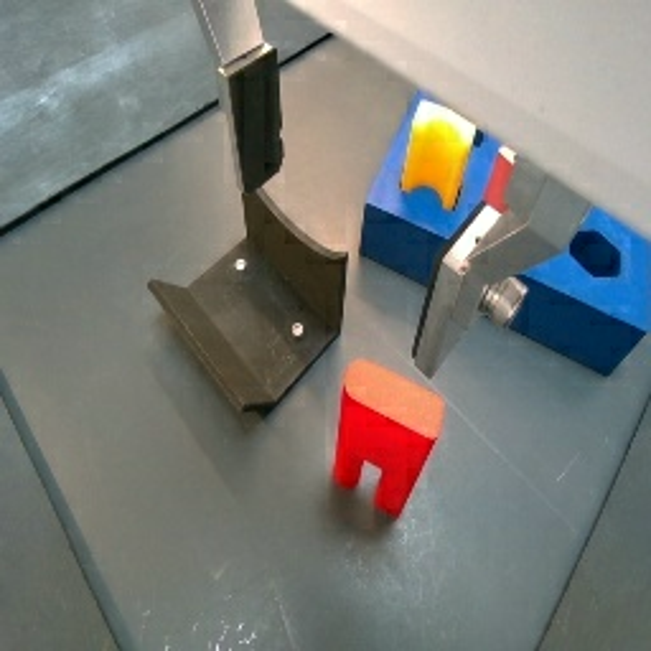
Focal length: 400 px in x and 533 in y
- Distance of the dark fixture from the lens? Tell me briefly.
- About 34.7 cm.
